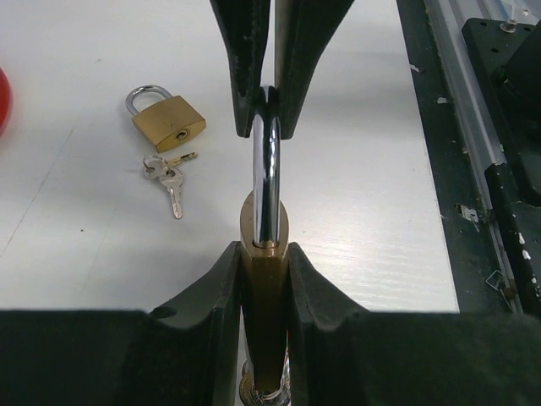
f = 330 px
what is distance between the held padlock at (264, 309) and the steel shackle at (267, 168)
Measure in centimetres. Digits only. Answer: 4.2
what is distance between the spot at pixel (478, 231) and the spot at pixel (348, 275)
Measure in centimetres. Digits only. Answer: 10.5
what is distance between the spot at pixel (472, 111) and the spot at pixel (497, 158)
Measure in centimetres. Digits only. Answer: 5.1
what is distance between the spot at pixel (435, 279) and the spot at pixel (227, 369)
Measure in centimetres. Digits only. Answer: 12.9
distance from camera to the steel shackle at (267, 168)? Measure in centimetres. Digits only. Answer: 9.3
Are the camera and the held padlock at (264, 309) separated by more than 13 cm? Reply YES or NO. Answer: NO
Answer this for the image: the spot at pixel (227, 369) closer to the camera than the spot at pixel (348, 275)? Reply YES or NO. Answer: YES
Depth of the spot at pixel (437, 274) from the viewer? Measure in centimetres. Digits only. Answer: 17.8
